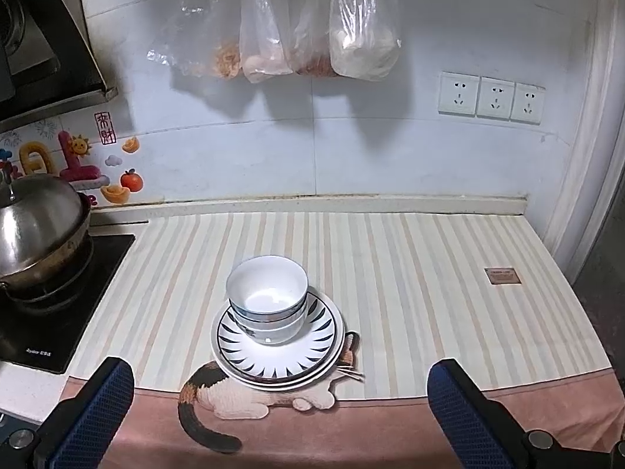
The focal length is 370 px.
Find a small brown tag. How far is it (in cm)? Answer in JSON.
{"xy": [499, 276], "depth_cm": 64.8}
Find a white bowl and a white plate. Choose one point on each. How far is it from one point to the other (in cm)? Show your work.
White bowl: at (267, 289), depth: about 56.7 cm
White plate: at (296, 363), depth: about 51.8 cm
Gap in the image plane: about 11.4 cm
Depth gap = 56.7 - 51.8 = 4.9 cm
Straight-line distance = sqrt(gap in the image plane^2 + depth gap^2) = sqrt(11.4^2 + 4.9^2) = 12.4 cm
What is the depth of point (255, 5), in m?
0.488
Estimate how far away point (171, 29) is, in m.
0.523
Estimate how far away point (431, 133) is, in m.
0.706
